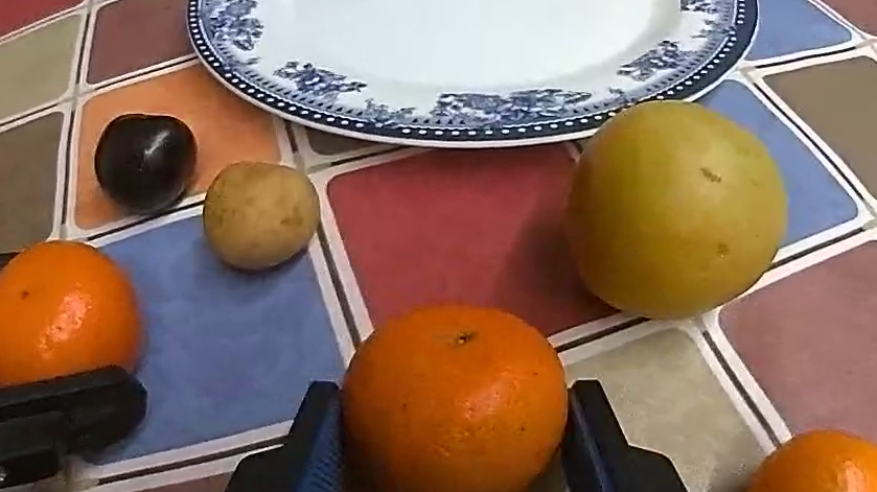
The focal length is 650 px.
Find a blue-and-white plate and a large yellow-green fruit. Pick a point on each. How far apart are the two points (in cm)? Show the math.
Blue-and-white plate: pixel (482, 31), depth ≈ 21.6 cm
Large yellow-green fruit: pixel (679, 201), depth ≈ 11.7 cm
Offset in the image plane ≈ 7.0 cm
Depth offset = 21.6 − 11.7 = 9.9 cm
Distance = √(offset in the image plane² + depth offset²) = √(7.0² + 9.9²) = 12.1 cm
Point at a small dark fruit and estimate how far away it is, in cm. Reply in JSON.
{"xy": [144, 154], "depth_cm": 15.7}
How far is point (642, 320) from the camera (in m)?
0.147
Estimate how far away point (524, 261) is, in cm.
15.9
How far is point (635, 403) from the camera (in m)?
0.134
